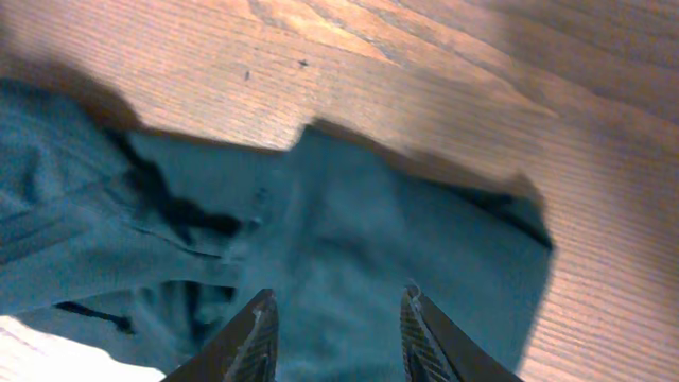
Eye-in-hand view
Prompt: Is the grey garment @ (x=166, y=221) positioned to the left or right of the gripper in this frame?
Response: left

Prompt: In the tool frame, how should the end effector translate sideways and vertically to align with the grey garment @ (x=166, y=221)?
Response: left by 10.3 cm and down by 3.2 cm

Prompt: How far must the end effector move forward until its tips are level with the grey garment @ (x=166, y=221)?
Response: 10.7 cm

